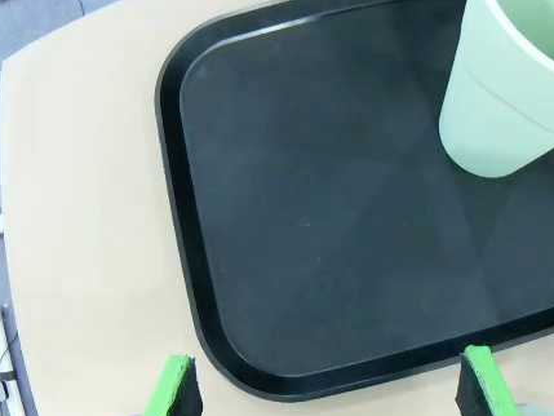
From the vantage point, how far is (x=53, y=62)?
0.36 meters

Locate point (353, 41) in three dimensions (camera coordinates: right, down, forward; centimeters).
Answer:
(5.2, -11.8, 31.4)

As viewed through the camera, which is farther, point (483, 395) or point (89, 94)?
point (89, 94)

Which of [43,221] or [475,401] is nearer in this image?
[475,401]

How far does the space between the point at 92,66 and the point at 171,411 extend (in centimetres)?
31.9

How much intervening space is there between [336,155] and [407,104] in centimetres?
6.0

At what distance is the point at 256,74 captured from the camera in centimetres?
32.1

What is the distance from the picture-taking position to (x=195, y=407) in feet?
0.42

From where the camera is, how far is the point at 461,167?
0.28 m

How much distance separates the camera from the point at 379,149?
0.30 metres

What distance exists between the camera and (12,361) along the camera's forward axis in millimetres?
1246

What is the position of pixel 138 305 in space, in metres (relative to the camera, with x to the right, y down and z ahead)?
(-0.096, 0.065, 0.307)

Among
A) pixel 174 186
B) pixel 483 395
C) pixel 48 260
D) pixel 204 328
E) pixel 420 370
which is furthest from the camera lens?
pixel 48 260

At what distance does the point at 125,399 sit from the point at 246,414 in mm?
87

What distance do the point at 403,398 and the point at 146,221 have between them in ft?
0.68

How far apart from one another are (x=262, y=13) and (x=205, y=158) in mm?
113

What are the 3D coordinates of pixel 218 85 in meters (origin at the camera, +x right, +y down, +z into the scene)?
(-0.042, -0.086, 0.324)

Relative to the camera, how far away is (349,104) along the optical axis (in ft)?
1.00

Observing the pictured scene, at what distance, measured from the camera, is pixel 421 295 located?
10.81 inches

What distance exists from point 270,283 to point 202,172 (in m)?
0.09

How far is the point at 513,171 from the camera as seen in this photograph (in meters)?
0.27

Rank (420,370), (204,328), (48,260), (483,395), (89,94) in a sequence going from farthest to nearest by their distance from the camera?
(89,94)
(48,260)
(204,328)
(420,370)
(483,395)

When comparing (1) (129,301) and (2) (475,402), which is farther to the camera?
(1) (129,301)
